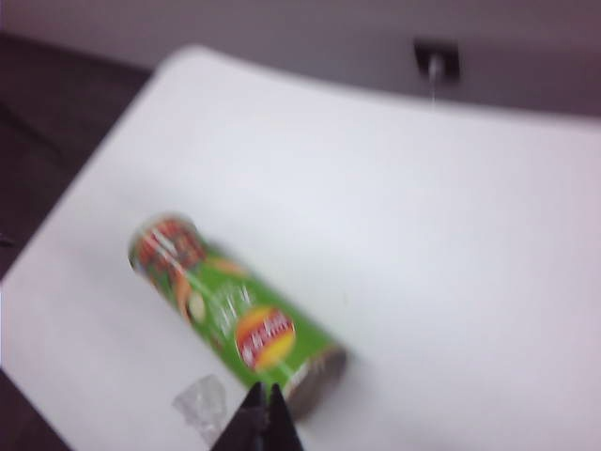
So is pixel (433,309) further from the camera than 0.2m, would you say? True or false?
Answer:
True.
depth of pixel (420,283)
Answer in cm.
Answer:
34.0cm.
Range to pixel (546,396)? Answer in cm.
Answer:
27.5cm.
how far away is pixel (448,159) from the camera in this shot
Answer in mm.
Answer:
387mm.
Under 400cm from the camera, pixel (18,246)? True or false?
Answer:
True.
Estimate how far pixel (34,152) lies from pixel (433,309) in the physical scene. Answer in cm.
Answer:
221.7cm.
